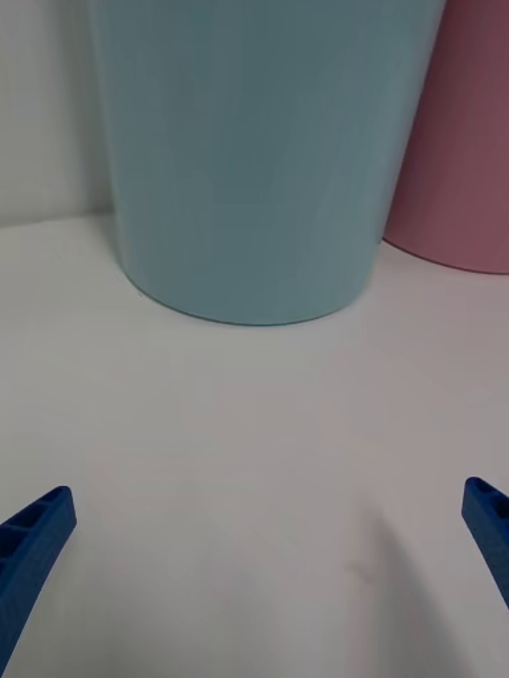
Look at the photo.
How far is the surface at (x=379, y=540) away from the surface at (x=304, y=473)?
Approximately 1.4 inches.
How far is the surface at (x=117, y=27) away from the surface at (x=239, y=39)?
Approximately 2.0 inches.
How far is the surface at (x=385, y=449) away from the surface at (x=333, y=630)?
Approximately 3.0 inches.
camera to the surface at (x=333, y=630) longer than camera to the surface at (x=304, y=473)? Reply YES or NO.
NO.
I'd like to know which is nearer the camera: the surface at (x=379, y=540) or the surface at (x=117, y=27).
The surface at (x=379, y=540).
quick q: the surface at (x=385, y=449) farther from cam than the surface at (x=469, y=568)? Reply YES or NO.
YES.
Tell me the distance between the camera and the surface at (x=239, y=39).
Approximately 7.1 inches.
